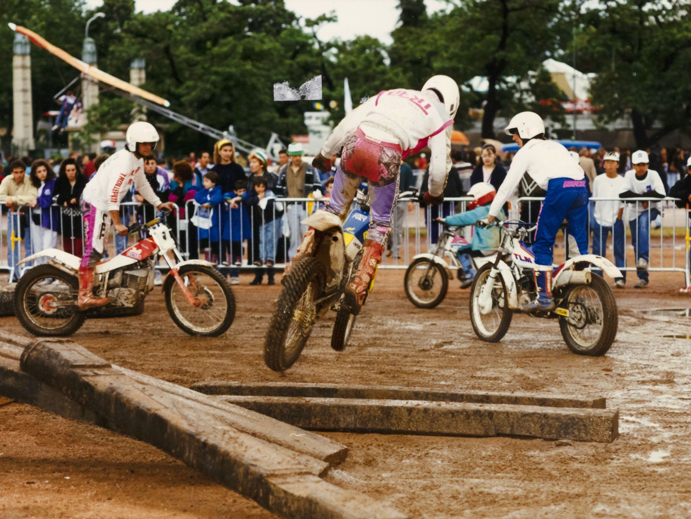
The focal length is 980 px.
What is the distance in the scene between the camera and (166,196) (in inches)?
548

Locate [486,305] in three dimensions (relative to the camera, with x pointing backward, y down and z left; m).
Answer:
(-9.28, 0.43, -1.34)

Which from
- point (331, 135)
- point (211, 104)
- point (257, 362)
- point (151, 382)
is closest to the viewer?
point (151, 382)

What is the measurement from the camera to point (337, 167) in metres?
7.02

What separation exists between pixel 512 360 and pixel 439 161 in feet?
7.44

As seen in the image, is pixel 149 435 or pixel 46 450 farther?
pixel 46 450

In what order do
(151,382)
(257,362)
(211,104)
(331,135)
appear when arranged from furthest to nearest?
(211,104) → (257,362) → (331,135) → (151,382)

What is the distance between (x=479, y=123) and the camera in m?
59.2

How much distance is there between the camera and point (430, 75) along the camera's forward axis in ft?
168

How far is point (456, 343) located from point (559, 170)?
1.86 m

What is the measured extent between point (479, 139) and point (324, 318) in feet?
131

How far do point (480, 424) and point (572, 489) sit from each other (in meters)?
1.00

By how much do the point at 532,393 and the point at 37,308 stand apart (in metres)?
5.61

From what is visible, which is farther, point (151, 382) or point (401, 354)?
point (401, 354)

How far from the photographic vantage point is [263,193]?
14.1 m

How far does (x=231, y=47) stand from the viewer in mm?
41764

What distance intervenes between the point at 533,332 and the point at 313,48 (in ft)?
131

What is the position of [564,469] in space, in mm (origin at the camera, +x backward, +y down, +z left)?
(-4934, 1055, -1100)

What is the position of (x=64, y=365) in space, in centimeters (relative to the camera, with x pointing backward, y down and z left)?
(-496, 54, 143)

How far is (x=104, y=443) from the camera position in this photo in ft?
18.1

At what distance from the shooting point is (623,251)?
533 inches

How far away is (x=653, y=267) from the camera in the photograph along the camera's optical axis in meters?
13.9

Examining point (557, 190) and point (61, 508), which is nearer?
point (61, 508)
